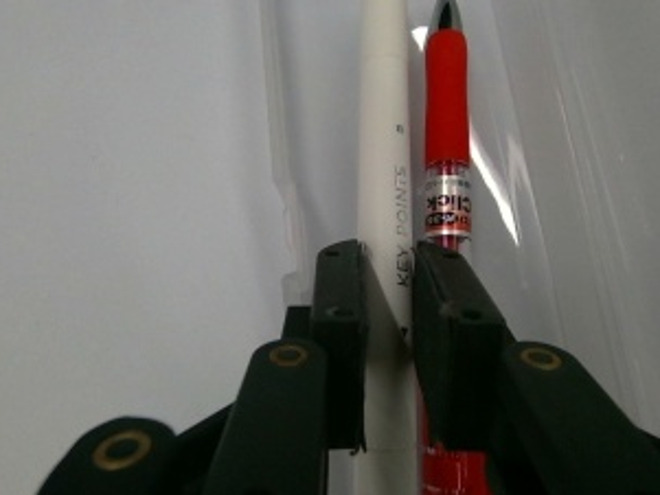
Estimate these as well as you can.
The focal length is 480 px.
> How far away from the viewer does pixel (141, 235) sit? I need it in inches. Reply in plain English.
The range from the camera to pixel (141, 235) is 5.0 inches.
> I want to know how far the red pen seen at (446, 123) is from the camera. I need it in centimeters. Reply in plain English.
From the lens, the red pen seen at (446, 123) is about 12.1 centimeters away.
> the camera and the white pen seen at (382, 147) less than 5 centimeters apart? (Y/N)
N.
